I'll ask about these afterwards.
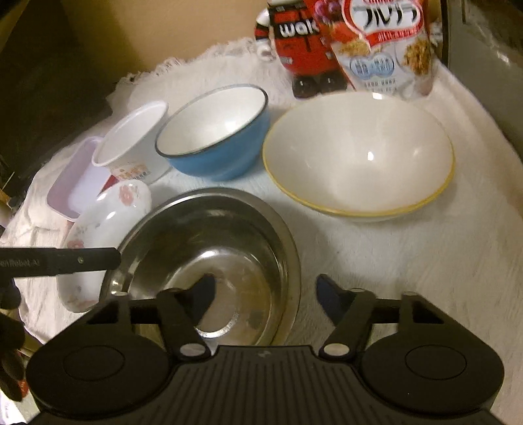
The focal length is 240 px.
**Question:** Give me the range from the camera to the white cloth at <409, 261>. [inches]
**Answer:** 6.6 inches

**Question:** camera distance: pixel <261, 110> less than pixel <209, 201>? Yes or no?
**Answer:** no

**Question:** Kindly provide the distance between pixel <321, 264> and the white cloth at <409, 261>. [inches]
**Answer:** 2.9 inches

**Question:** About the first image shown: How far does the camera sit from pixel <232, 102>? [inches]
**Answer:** 11.5 inches

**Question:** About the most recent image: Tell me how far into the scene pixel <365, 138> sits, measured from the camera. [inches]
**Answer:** 8.7 inches

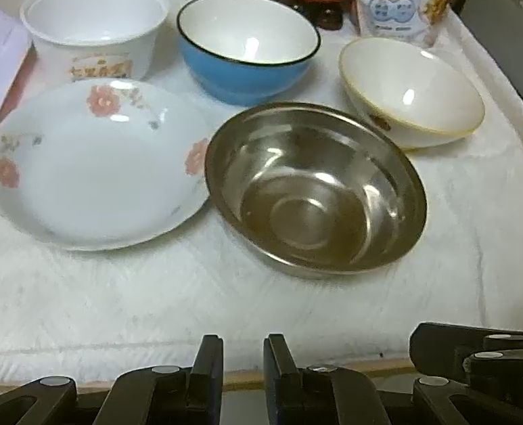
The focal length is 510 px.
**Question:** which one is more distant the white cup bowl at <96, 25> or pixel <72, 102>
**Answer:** the white cup bowl at <96, 25>

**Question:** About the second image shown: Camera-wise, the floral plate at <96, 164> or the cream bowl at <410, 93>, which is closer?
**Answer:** the floral plate

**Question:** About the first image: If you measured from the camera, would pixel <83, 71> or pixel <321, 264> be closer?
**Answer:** pixel <321, 264>

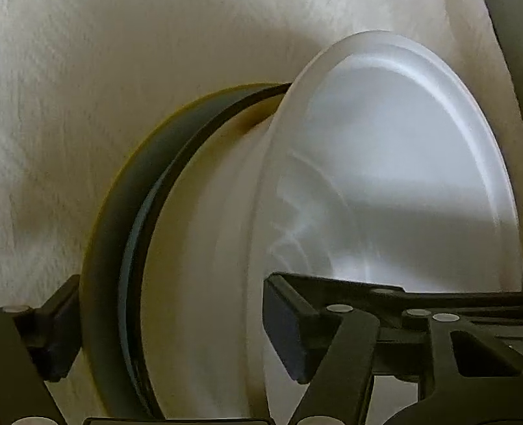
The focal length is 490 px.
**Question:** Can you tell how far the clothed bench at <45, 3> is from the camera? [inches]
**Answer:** 7.9 inches

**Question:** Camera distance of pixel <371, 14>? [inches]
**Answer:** 11.7 inches

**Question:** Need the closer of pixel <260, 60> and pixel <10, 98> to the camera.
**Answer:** pixel <10, 98>

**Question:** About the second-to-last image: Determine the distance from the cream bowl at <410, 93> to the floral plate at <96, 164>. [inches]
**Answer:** 13.2 inches

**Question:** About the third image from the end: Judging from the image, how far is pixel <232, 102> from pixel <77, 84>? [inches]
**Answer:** 14.7 inches

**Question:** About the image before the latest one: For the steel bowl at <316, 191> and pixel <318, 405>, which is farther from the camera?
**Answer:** the steel bowl at <316, 191>

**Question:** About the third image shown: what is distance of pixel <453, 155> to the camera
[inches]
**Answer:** 6.7 inches

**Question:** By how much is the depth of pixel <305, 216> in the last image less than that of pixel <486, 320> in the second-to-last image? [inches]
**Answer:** 7.5 inches

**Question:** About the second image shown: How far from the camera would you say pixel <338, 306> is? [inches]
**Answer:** 14.2 inches

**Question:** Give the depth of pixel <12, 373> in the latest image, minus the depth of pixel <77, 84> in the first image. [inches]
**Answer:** -10.8 inches

